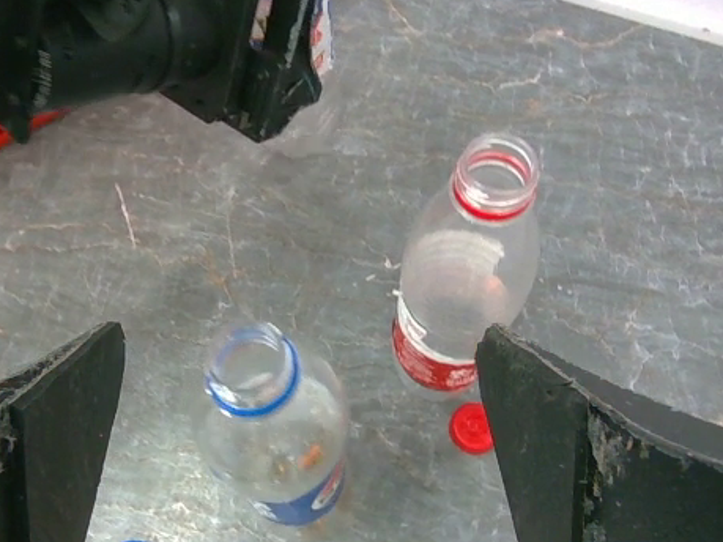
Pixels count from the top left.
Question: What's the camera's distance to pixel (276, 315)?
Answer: ~452 millimetres

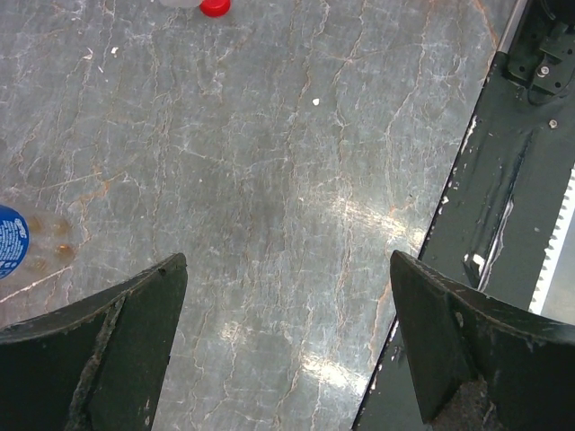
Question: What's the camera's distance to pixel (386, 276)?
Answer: ~332 millimetres

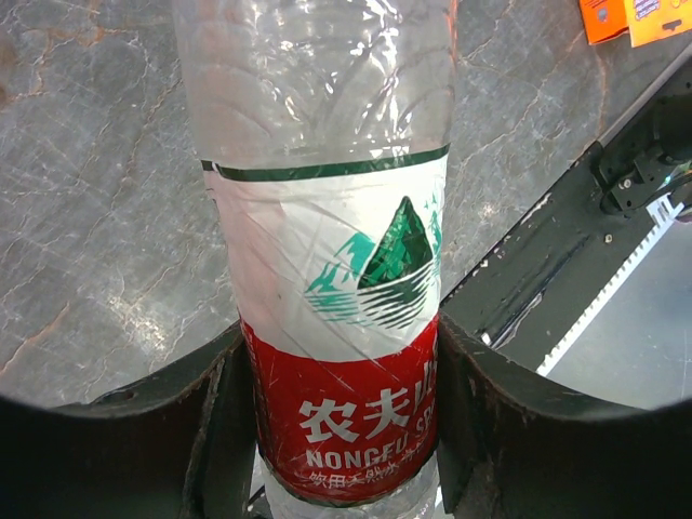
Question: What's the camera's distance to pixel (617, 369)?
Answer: ~424 millimetres

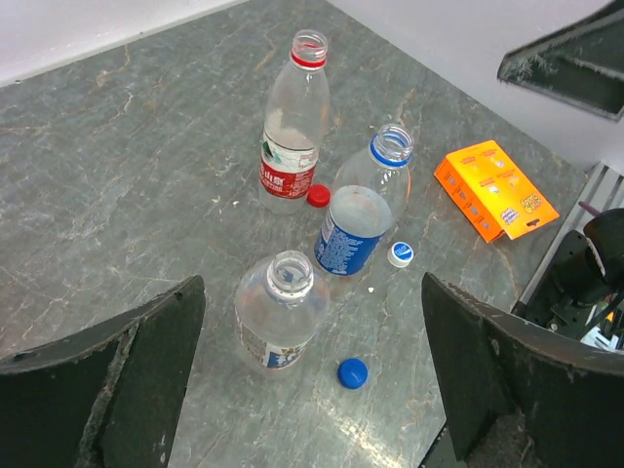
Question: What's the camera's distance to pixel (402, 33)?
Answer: ~764 millimetres

